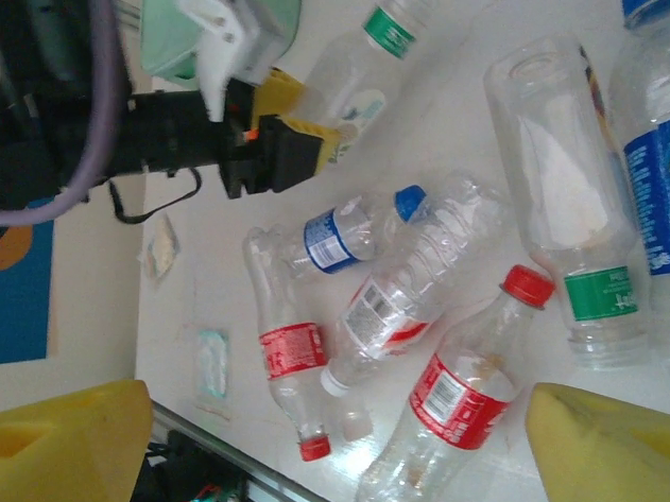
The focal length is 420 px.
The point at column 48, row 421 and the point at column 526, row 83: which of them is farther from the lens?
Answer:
The point at column 526, row 83.
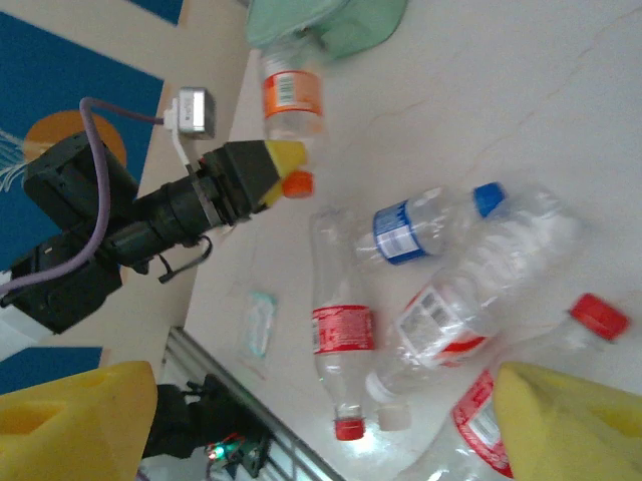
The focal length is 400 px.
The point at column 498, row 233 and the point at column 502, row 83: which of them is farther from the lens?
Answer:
The point at column 502, row 83.
